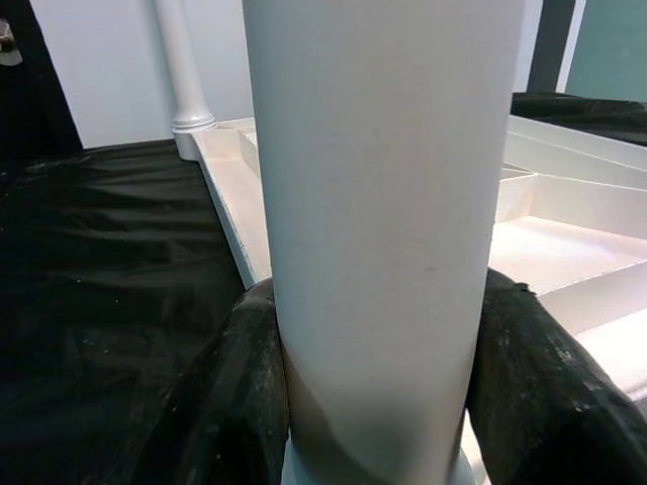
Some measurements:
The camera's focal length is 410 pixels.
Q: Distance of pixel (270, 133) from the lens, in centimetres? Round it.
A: 6 cm
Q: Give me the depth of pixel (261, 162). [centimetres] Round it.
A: 7 cm
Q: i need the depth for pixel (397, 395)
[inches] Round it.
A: 3 in
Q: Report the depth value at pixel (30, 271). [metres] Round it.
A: 0.31 m
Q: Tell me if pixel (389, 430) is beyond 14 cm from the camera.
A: No
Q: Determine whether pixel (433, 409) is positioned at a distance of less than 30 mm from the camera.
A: No
